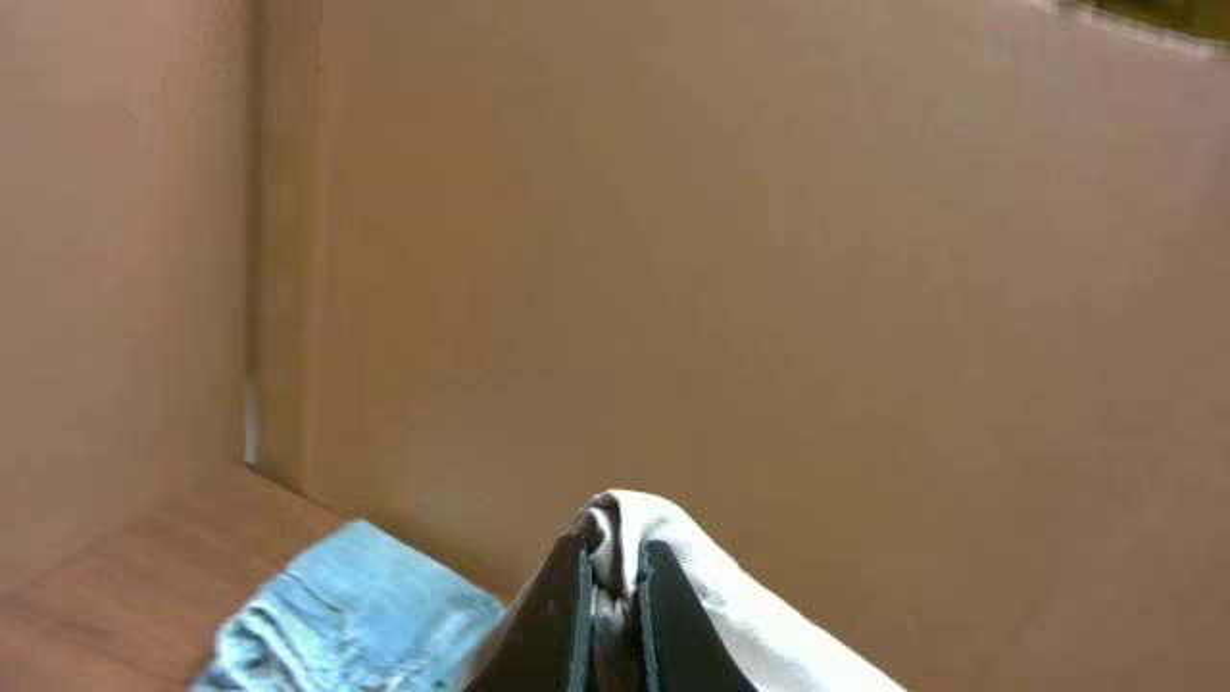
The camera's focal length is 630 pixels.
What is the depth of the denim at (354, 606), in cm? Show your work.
True size ≈ 25.9 cm
Edge pixels: (245, 606), (502, 606)
Size in the image = 502 - 245 = 257 px
Distance = focal length * true size / size in the image = 630 * 25.9 / 257 = 63.5 cm
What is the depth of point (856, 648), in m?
0.673
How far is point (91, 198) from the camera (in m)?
0.520
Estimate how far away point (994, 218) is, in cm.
46.8
